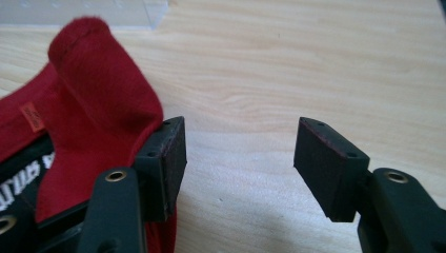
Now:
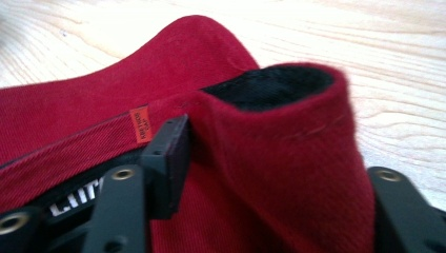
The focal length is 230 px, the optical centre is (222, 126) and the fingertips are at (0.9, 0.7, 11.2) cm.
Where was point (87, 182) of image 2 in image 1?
[2, 182]
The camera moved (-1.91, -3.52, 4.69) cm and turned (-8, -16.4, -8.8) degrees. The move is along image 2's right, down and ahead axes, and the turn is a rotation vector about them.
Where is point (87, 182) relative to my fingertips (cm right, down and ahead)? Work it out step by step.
In image 1: (2, 182)
Lens distortion: small
Corrected for the turn = (2, 182) rotated by (8, 16.4, 8.8) degrees = (103, 119)
Shift in y = 119 - 182 = -63 px
Pixels from centre = 119 - 126 = -7 px
Depth = (focal length * move down - pixels from centre * move ahead) / shift = (230 * (-3.52) - (-7) * 4.69) / (-63) = (-809.6 - (-32.83)) / (-63) = -776.77 / (-63) = 12.3 cm
Right of the camera = (x - centre x) * depth / focal length = (87 - 222) * 12.3 / 230 = -7.2 cm
Down from the camera = (y - centre y) * depth / focal length = (182 - 126) * 12.3 / 230 = 3.0 cm
Offset = (right, down, depth) - fingertips = (-7.2, 3.0, 12.3) - (0.9, 0.7, 11.2) = (-8.1, 2.3, 1.1) cm
Between the fingers? no
